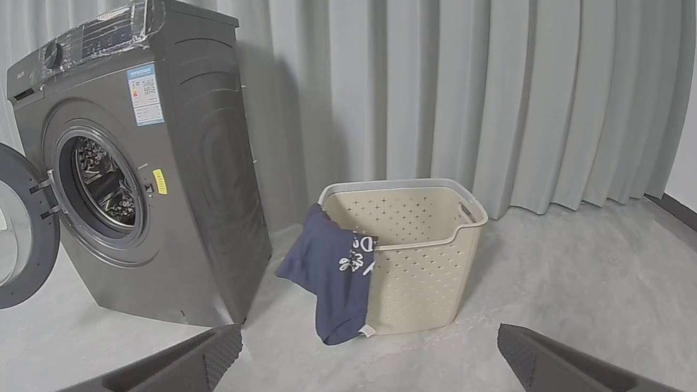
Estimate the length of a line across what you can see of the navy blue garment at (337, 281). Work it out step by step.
Actual size ≈ 20.1 cm
Edge pixels: (286, 255), (368, 298)
Apparent size = √((368 − 286)² + (298 − 255)²) = 93 px
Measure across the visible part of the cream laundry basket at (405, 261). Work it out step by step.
Actual size ≈ 42.0 cm
Edge pixels: (401, 181), (410, 331)
Apparent size = √((410 − 401)² + (331 − 181)²) = 150 px
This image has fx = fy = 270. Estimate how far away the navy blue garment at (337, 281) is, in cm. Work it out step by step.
Depth = focal length × actual size / apparent size = 270 × 20.1 / 93 = 58.4 cm
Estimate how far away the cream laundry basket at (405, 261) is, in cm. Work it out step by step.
Depth = focal length × actual size / apparent size = 270 × 42.0 / 150 = 75.6 cm
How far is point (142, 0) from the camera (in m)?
0.350
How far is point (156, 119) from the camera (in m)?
0.442
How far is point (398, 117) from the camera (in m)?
1.020
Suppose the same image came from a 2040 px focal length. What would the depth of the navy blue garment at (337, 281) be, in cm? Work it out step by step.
Depth = focal length × actual size / apparent size = 2040 × 20.1 / 93 = 440.9 cm
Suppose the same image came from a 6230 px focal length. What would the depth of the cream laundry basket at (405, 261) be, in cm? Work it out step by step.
Depth = focal length × actual size / apparent size = 6230 × 42.0 / 150 = 1744.4 cm
